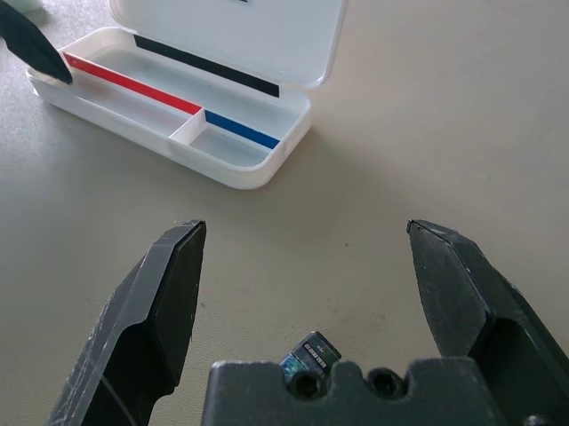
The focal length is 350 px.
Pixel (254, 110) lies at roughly 25.6 cm from the camera.
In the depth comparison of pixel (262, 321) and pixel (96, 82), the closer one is pixel (262, 321).
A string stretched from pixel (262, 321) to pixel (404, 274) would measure 7.6 cm.
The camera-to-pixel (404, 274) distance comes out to 17.9 cm.
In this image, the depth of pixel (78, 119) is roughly 24.3 cm.
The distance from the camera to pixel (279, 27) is 23.0 cm.
